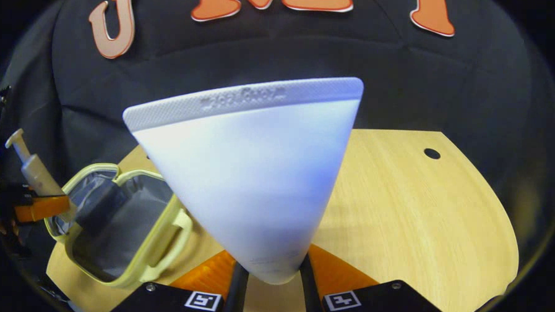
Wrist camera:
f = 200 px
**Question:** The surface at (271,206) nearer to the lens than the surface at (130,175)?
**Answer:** Yep.

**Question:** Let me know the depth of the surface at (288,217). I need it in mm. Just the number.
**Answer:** 68

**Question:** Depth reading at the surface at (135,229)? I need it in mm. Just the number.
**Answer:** 302

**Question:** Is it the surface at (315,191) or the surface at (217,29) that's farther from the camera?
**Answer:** surface at (217,29)

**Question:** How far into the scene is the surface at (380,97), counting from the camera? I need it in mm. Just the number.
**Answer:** 455

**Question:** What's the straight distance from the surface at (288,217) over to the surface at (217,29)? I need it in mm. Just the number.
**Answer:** 478

